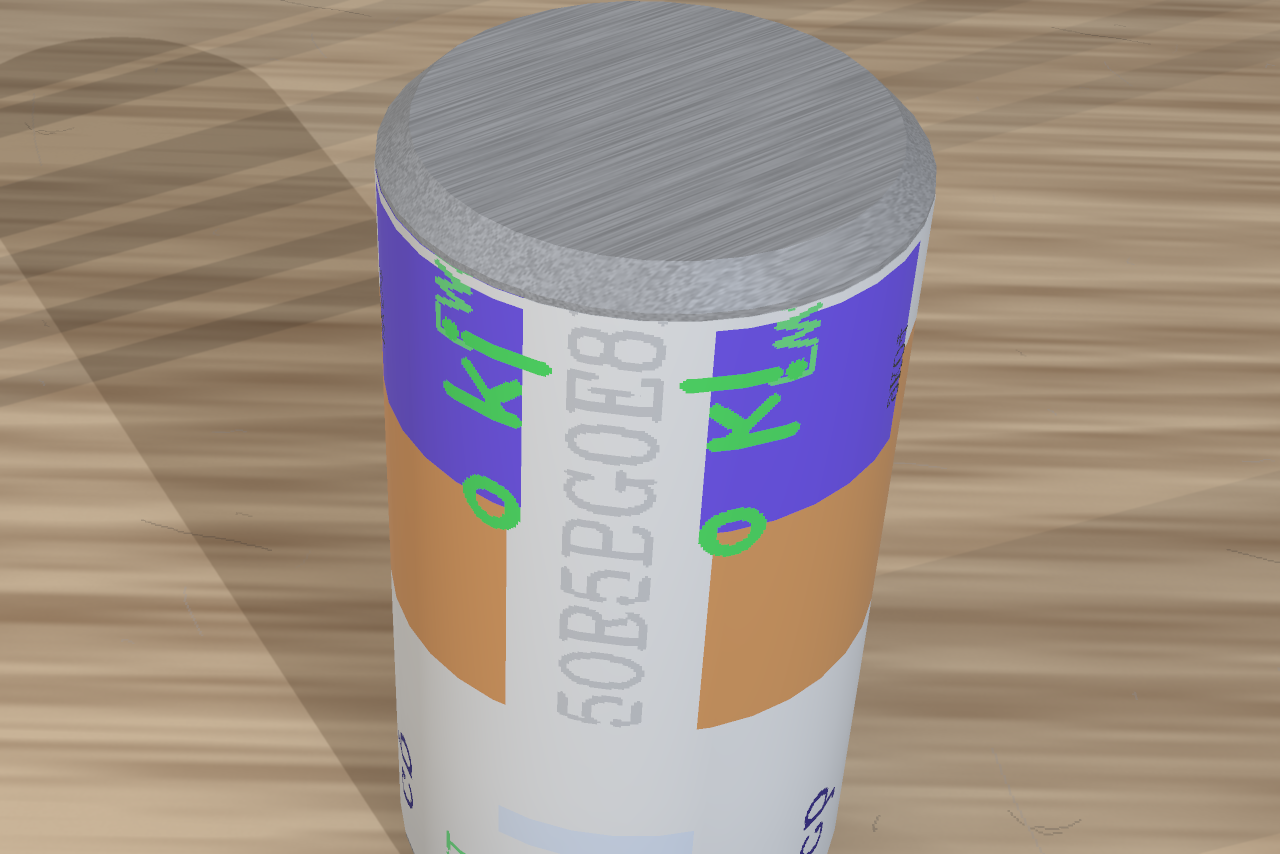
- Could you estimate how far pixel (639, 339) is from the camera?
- Pixel (639, 339) lies at roughly 223 mm from the camera.
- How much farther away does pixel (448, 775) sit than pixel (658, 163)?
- With pixel (658, 163) set to zero depth, pixel (448, 775) sits at 46 mm.
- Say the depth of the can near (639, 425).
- The can near (639, 425) lies at roughly 230 mm from the camera.
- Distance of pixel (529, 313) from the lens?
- Pixel (529, 313) sits 224 mm from the camera.
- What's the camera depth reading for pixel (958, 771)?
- In this image, the depth of pixel (958, 771) is roughly 330 mm.
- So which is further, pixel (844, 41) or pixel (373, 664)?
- From the camera's viewpoint, the farther of pixel (844, 41) and pixel (373, 664) is pixel (844, 41).
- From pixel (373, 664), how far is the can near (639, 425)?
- A straight line from pixel (373, 664) to the can near (639, 425) would be 126 mm long.
